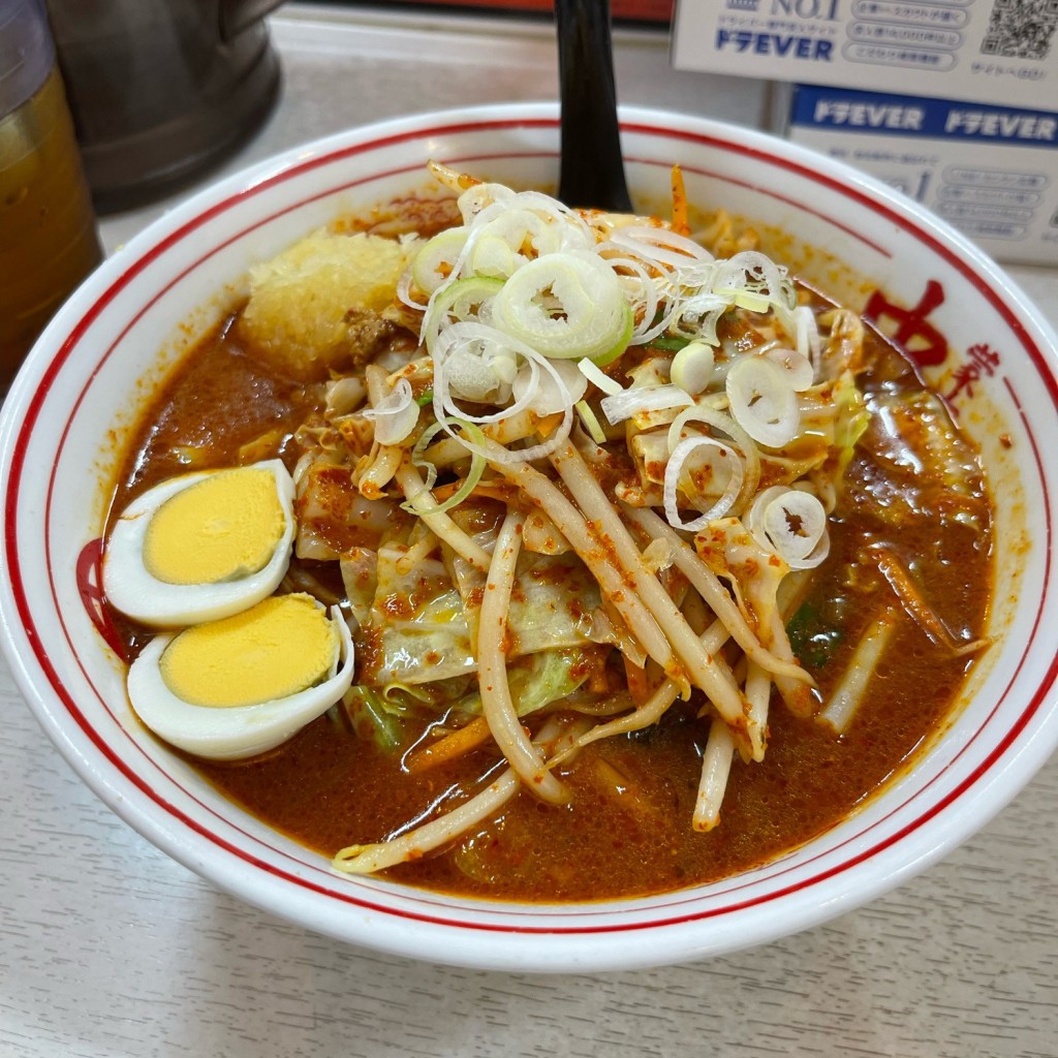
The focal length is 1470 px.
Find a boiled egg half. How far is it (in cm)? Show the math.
Location: (245, 677)
Endpoints: (136, 713), (350, 642)
Apparent span = sqrt((350 - 136)^2 + (713 - 642)^2) = 225 px
Physical span ≈ 4.7 cm
Distance from the camera = focal length * physical span / apparent span = 1470 * 4.7 / 225 = 30.7 cm
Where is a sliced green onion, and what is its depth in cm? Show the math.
Location: (565, 307)
Endpoints: (496, 294), (628, 318)
Apparent span = sqrt((628 - 496)^2 + (318 - 294)^2) = 134 px
Physical span ≈ 2.9 cm
Distance from the camera = focal length * physical span / apparent span = 1470 * 2.9 / 134 = 31.8 cm
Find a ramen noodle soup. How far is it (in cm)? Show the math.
Location: (547, 547)
Endpoints: (109, 528), (992, 572)
Apparent span = sqrt((992 - 109)^2 + (572 - 528)^2) = 884 px
Physical span ≈ 19.4 cm
Distance from the camera = focal length * physical span / apparent span = 1470 * 19.4 / 884 = 32.3 cm
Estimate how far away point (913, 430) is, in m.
0.36
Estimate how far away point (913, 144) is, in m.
0.41
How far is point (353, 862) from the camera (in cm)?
29.4
